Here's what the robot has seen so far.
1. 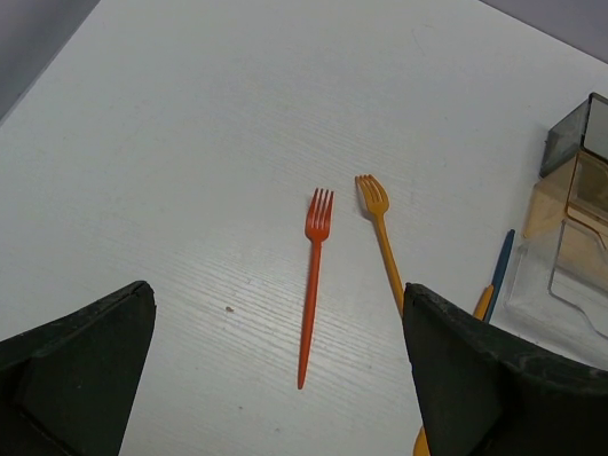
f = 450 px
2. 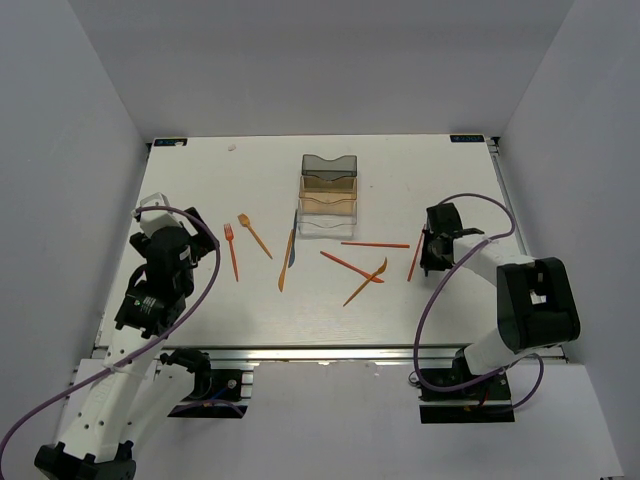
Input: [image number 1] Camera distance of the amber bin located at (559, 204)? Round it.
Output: About 43 centimetres from the camera.
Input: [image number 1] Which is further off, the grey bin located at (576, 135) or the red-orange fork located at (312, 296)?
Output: Farther: the grey bin
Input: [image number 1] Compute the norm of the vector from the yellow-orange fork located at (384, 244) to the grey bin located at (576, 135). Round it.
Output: Just about 23 centimetres.
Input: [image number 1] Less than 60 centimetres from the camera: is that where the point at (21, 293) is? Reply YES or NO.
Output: YES
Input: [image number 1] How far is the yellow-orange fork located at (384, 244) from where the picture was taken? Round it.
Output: About 43 centimetres from the camera.
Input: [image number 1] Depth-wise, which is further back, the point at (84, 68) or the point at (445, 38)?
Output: the point at (445, 38)
